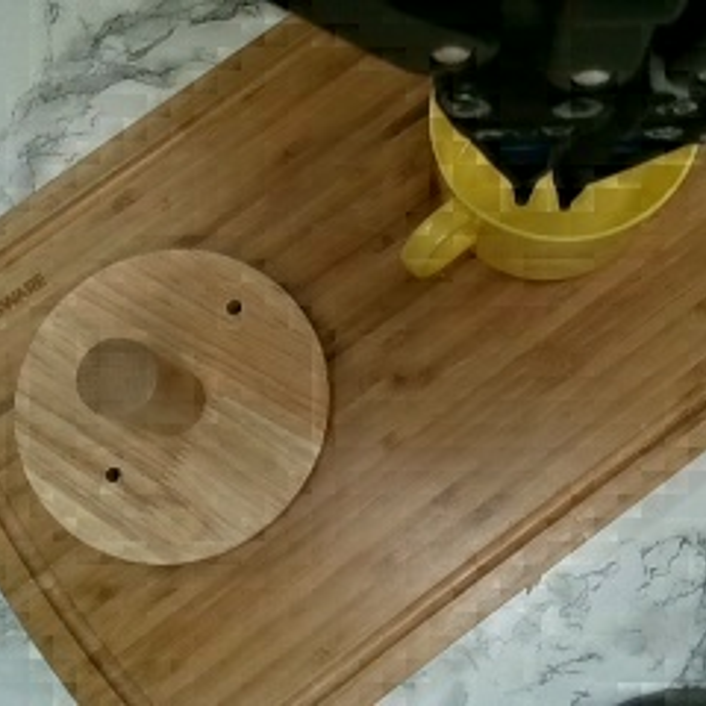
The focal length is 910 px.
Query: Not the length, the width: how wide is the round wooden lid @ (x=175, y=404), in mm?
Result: Approx. 141mm.
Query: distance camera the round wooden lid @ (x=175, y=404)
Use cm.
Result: Approx. 37.1cm.
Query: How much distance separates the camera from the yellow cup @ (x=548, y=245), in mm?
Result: Approx. 371mm.
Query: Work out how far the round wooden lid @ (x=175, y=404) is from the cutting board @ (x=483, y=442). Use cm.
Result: Approx. 14.3cm.
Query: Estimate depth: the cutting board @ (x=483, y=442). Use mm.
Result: Approx. 423mm.
